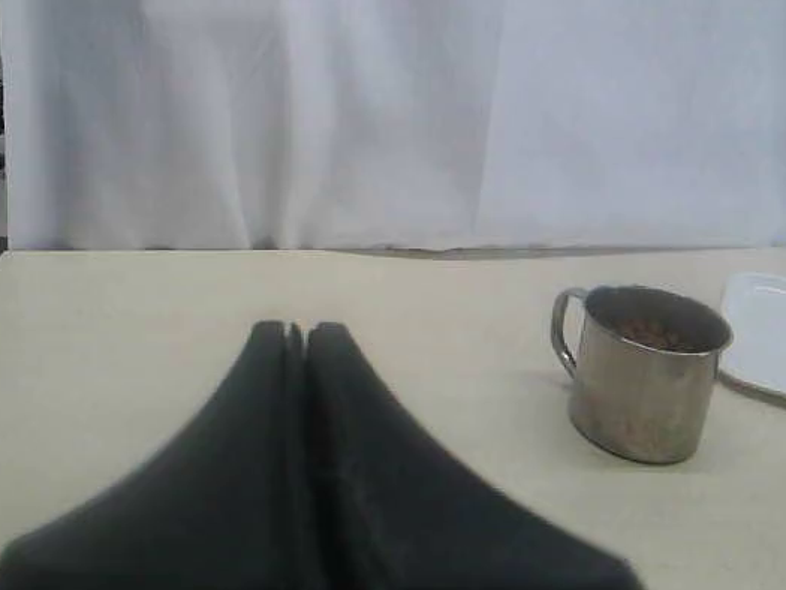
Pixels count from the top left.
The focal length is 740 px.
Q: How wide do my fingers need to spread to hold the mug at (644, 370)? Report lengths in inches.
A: About 4.0 in.
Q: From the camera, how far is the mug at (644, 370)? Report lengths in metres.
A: About 0.420 m.
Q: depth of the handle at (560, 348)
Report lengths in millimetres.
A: About 506 mm.
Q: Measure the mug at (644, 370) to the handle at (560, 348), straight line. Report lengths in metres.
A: About 0.088 m.
